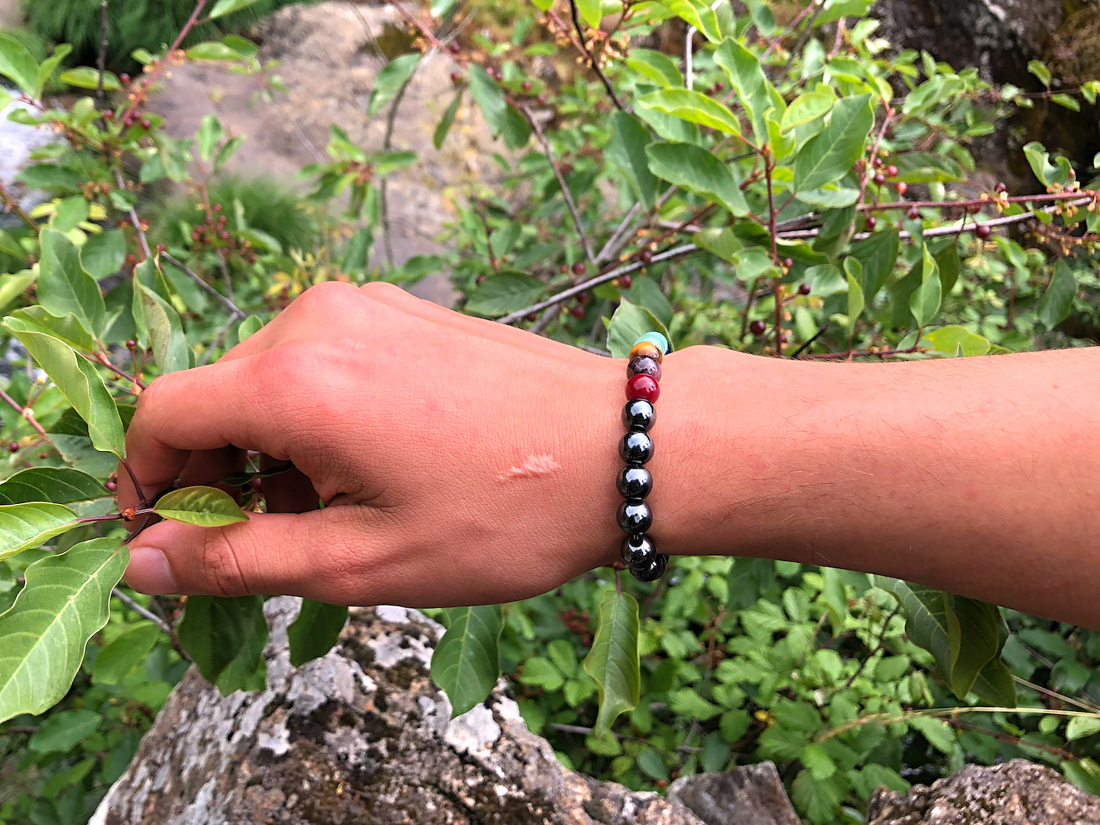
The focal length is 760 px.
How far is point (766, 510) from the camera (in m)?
0.20
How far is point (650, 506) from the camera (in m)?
0.21
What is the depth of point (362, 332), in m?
0.22
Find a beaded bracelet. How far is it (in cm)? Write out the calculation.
Location: (638, 458)
Edge pixels: (638, 579), (647, 332)
Size in pixels = sqrt((647 - 638)**2 + (579 - 332)**2) = 247 px
Real size ~ 6.7 cm
Depth = focal length * real size / size in pixels = 760 * 6.7 / 247 = 20.6 cm
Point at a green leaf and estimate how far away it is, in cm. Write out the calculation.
Location: (615, 659)
Edge pixels: (609, 729), (619, 593)
Size in pixels = sqrt((619 - 609)**2 + (729 - 593)**2) = 136 px
Real size ~ 3.9 cm
Depth = focal length * real size / size in pixels = 760 * 3.9 / 136 = 21.8 cm
